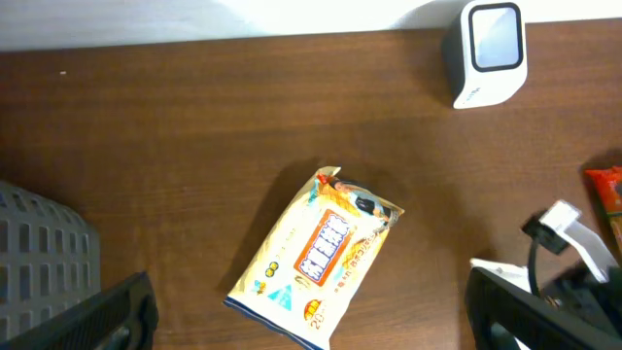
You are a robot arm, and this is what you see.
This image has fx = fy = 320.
Query: Move the end effector until it points at the white barcode scanner — how far in each direction, sideways and vertical? No need to be exact.
Result: I'd say 22 cm right and 4 cm up.
Query: How far ahead along the tool axis is the white barcode scanner from the TCP? No need to be exact.
Result: Estimated 37 cm.
Query: The grey basket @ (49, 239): nearer than 60 cm to the end effector's fingertips?
Result: Yes.
